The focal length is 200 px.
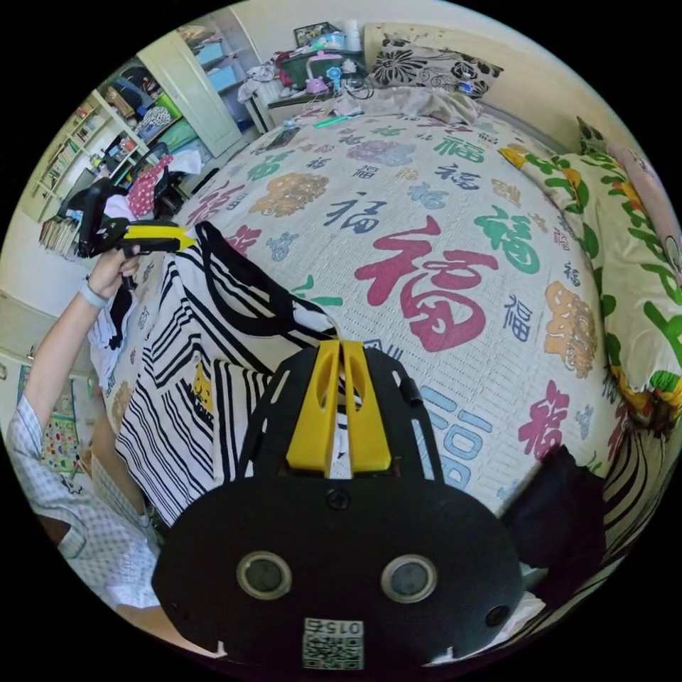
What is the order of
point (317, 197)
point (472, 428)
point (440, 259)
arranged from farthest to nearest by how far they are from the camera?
point (317, 197) → point (440, 259) → point (472, 428)

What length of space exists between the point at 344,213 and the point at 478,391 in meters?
0.345

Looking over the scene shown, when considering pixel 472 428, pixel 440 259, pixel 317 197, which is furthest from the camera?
pixel 317 197

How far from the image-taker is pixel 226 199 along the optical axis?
408 millimetres

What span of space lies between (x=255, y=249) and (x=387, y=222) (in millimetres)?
237

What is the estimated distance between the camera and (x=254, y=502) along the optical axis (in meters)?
0.042

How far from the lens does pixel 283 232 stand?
0.318 metres

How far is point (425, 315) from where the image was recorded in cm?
23.7

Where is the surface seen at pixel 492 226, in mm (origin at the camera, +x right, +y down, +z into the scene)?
(274, -211, 249)

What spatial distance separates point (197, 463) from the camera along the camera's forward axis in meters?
0.247

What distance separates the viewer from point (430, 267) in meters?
0.252

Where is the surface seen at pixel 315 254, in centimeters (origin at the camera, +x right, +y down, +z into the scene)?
(-3.5, -14.3, 29.0)

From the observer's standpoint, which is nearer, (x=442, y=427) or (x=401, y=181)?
(x=442, y=427)

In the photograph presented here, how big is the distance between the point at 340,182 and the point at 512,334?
41.8 centimetres

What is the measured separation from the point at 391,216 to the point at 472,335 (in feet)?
0.752

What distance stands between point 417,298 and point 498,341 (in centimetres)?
12.7

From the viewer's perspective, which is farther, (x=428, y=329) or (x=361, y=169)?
(x=361, y=169)

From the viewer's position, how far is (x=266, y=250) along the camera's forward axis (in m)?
0.314

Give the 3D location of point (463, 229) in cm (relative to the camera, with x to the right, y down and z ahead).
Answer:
(20.8, -19.3, 25.7)

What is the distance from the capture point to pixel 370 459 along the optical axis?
6.0cm

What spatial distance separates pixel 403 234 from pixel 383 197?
0.102 m

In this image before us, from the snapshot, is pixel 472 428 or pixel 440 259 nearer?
pixel 472 428

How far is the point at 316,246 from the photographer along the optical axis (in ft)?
0.965
